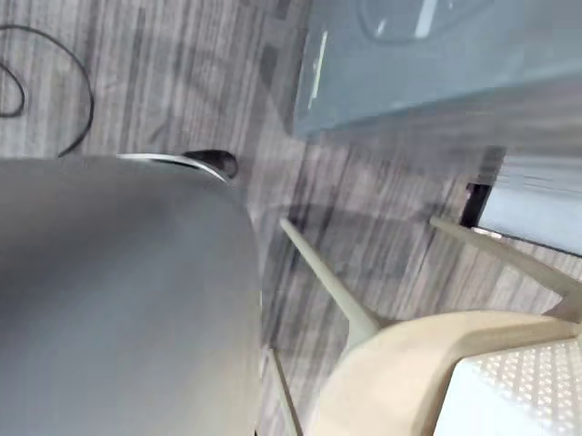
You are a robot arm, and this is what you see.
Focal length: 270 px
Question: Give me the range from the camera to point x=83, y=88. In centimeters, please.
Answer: 55.2

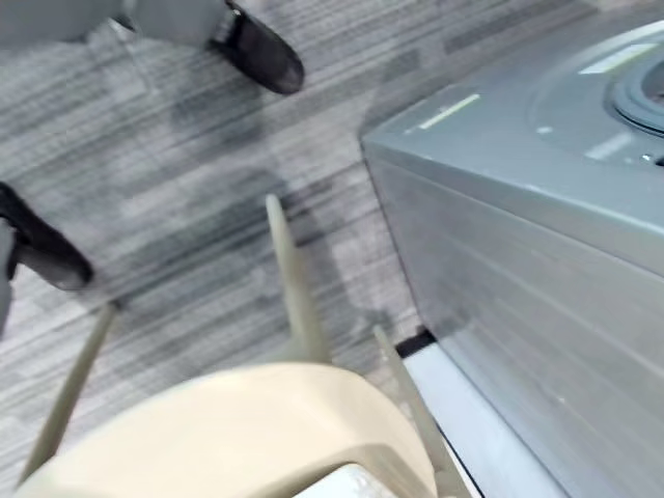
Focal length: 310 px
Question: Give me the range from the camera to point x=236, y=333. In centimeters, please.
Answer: 74.3

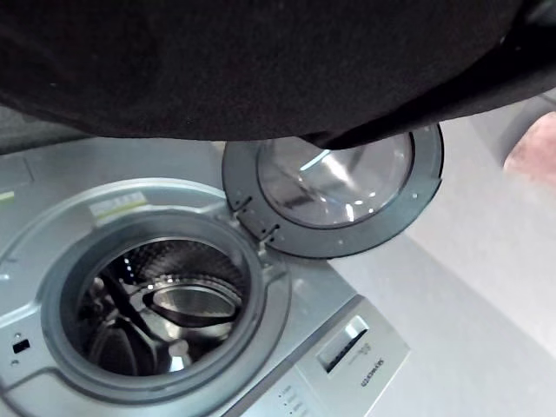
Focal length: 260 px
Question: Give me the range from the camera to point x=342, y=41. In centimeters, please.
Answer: 4.6

